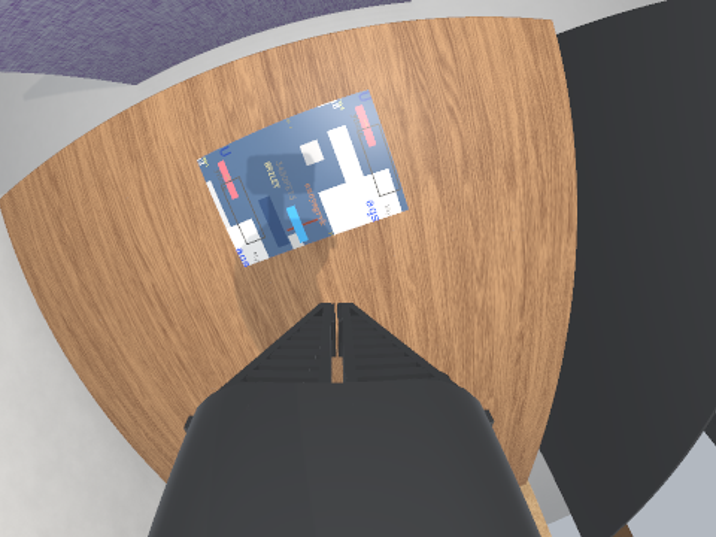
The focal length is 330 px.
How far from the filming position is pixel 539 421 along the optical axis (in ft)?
2.073

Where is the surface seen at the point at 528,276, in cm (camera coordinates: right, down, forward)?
(27.7, 1.3, 47.9)

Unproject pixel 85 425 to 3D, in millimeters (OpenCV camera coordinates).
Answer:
(-628, 368, 505)

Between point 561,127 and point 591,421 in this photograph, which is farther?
point 591,421

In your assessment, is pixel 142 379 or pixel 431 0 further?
pixel 431 0

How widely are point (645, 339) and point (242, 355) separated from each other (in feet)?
2.314

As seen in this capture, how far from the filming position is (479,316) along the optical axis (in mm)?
502

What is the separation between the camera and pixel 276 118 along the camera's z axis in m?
0.374

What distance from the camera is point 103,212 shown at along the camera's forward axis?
1.317 feet

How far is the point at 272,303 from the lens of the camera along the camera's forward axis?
475 millimetres

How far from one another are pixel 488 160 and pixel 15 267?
0.903 metres

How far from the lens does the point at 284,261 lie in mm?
450

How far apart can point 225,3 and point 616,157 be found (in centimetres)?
96.7

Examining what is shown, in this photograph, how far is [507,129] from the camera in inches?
15.33

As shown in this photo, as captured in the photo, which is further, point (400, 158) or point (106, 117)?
point (106, 117)

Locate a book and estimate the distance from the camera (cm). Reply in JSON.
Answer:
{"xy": [305, 178], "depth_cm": 37.7}

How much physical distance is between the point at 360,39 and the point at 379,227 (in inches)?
9.95

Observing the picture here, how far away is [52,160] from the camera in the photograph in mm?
356
